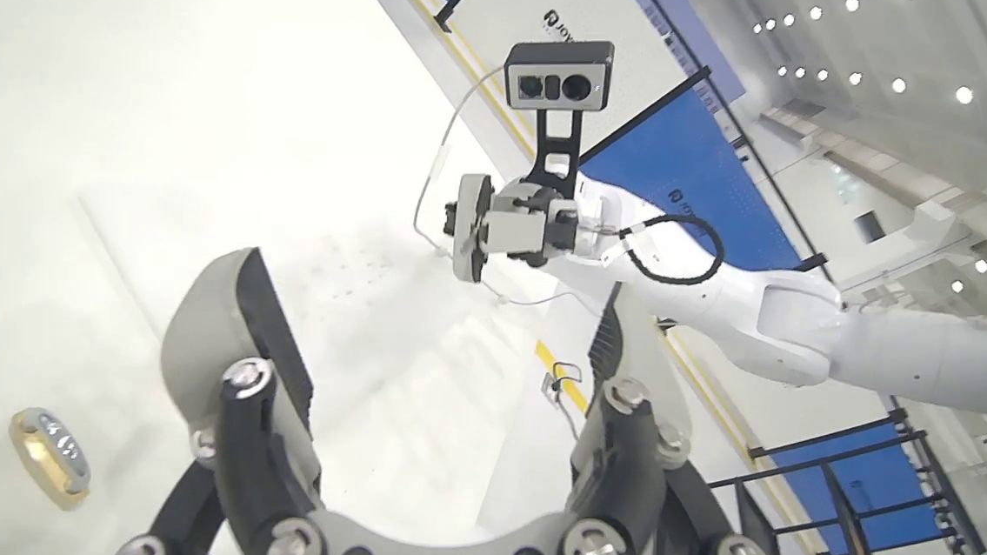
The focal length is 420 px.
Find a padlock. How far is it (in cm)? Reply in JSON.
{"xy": [48, 455], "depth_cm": 15.9}
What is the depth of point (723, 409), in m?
3.89
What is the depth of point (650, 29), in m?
2.54
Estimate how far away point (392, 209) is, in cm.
46.4
